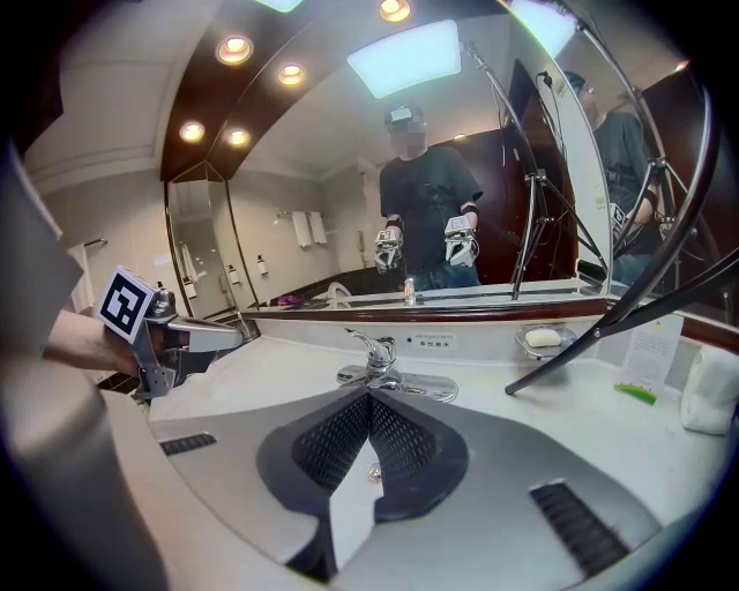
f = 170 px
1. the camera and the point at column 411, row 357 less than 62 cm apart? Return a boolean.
true
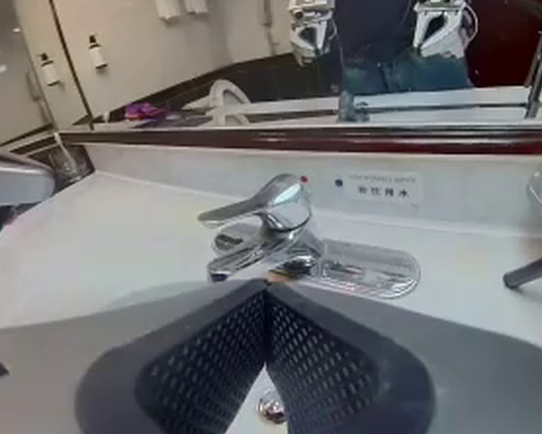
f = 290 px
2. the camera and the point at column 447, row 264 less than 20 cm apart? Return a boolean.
false
